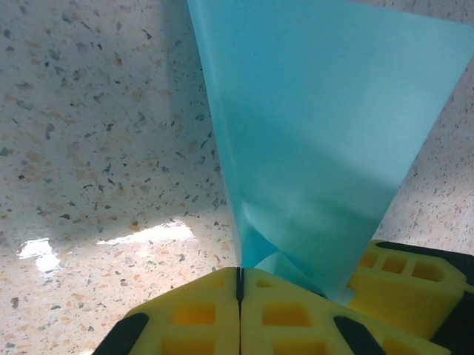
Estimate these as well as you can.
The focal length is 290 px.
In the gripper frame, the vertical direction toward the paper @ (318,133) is up.
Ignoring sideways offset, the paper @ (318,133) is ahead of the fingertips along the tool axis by 2.7cm.
